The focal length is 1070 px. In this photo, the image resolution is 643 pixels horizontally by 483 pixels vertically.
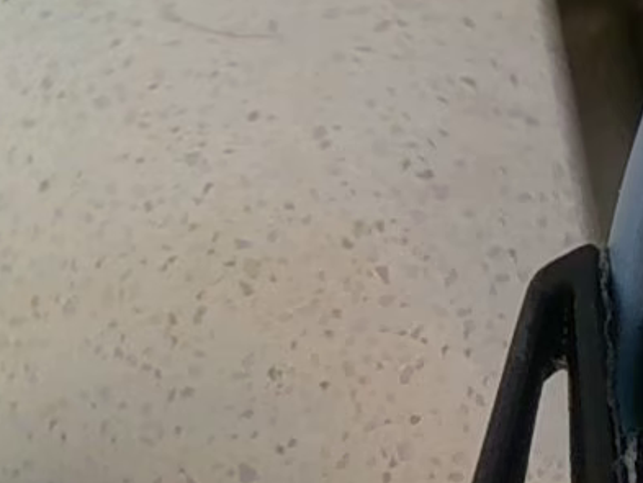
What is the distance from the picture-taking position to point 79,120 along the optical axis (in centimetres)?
33.8

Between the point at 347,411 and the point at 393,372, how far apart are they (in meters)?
0.016

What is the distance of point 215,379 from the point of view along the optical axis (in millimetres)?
303

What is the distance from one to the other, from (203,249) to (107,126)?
5.1 centimetres

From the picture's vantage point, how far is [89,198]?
0.331 meters

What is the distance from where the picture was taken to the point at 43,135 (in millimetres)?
342

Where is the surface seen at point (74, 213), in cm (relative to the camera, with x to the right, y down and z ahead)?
(-7.0, -0.7, 33.1)

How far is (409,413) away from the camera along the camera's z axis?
0.279 meters

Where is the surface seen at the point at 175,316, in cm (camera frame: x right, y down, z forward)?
(-3.9, 2.2, 31.1)

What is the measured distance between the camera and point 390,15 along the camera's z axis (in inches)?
12.09

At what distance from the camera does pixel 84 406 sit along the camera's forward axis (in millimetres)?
316

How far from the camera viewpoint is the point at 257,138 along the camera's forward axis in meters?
0.314

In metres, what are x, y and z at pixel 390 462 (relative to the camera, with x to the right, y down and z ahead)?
(0.019, 0.058, 0.278)

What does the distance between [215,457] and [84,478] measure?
0.041 m

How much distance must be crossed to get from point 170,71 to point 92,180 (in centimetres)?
4.0

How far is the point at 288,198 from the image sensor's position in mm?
306

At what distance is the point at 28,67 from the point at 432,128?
5.19 inches
